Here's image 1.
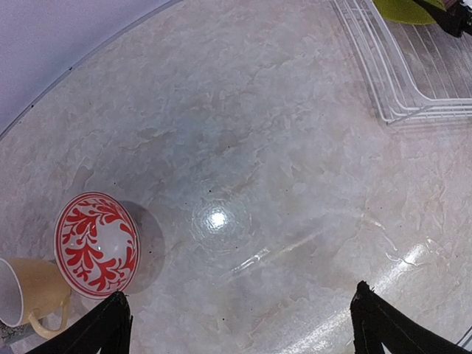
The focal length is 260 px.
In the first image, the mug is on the left.
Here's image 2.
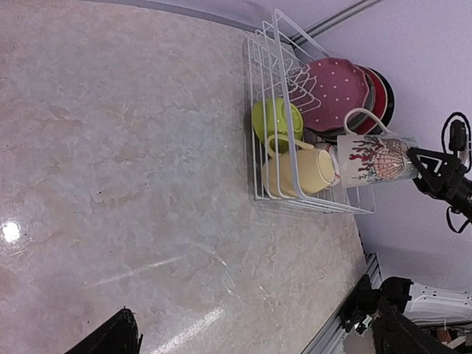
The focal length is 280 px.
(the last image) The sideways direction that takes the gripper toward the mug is right.
